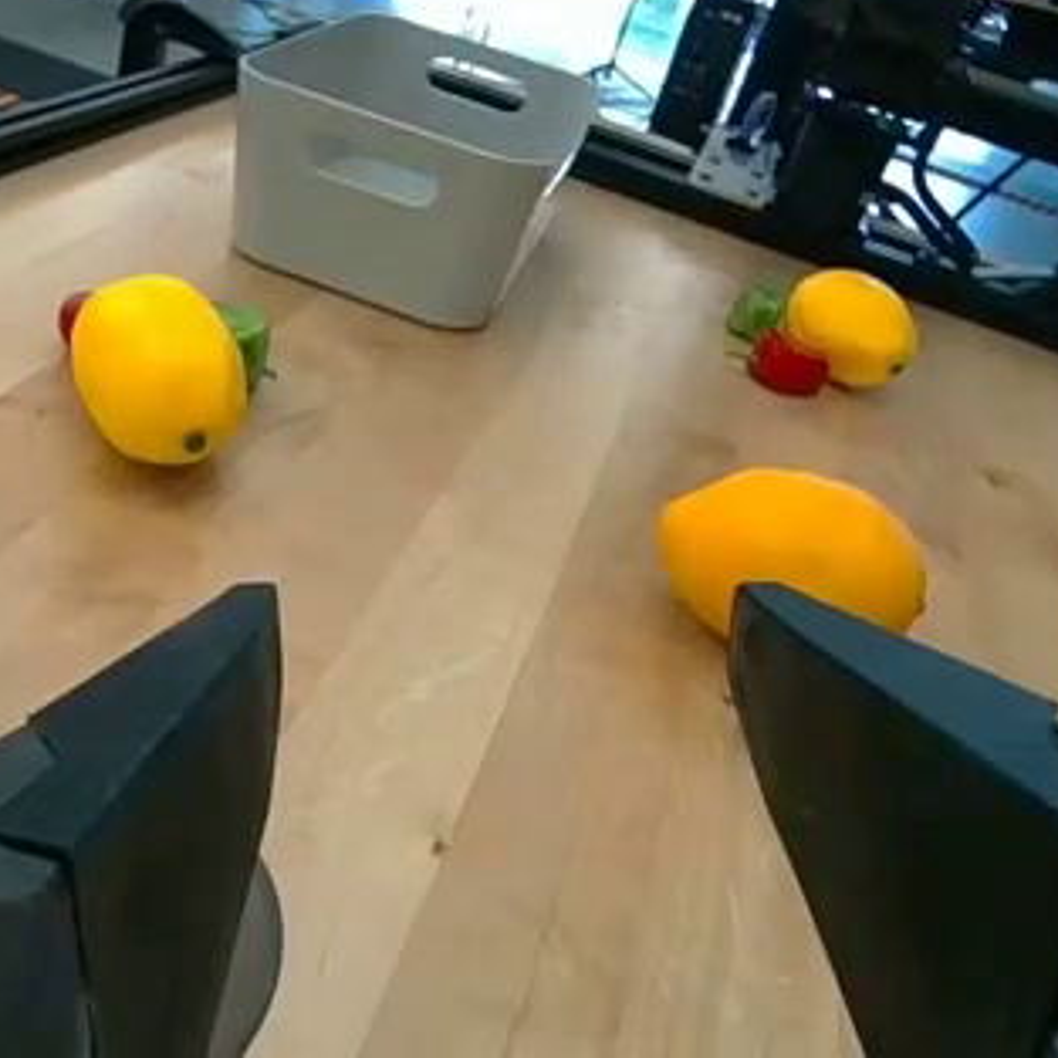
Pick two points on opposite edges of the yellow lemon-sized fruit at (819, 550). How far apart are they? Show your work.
Real span ≈ 7.3 cm
Edges: (664, 557), (917, 547)
Span in the image = √((917 − 664)² + (557 − 547)²) = 253 px
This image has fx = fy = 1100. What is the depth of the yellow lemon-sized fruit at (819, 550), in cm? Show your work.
Depth = focal length × real span / span in the image = 1100 × 7.3 / 253 = 31.7 cm
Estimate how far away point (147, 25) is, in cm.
70.1
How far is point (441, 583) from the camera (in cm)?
33.2
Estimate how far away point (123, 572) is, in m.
0.300
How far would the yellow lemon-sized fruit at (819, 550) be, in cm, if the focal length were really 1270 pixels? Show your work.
Depth = focal length × real span / span in the image = 1270 × 7.3 / 253 = 36.6 cm
